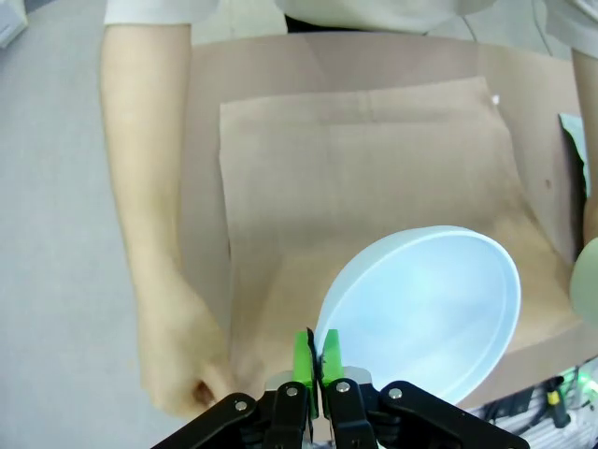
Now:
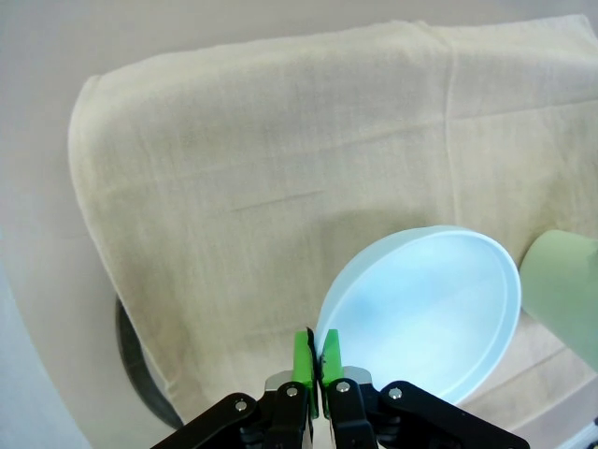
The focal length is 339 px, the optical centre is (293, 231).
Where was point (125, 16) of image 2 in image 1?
[222, 97]
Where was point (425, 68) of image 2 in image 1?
[349, 129]
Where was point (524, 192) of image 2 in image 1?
[409, 189]
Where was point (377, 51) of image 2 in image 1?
[326, 122]
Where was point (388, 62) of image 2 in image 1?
[331, 126]
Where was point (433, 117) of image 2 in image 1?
[351, 150]
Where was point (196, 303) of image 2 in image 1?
[240, 222]
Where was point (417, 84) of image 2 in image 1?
[344, 136]
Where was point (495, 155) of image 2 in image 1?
[387, 169]
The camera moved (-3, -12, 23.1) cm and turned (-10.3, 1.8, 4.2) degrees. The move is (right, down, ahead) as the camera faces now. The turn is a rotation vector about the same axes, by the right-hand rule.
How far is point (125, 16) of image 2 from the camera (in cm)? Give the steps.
Match in image 1: (222, 97)
Lens distortion: too large to triangulate
Depth ~ 14.0 cm
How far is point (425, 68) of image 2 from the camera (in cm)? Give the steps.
Match in image 1: (349, 129)
Lens distortion: too large to triangulate
Depth ~ 17.4 cm
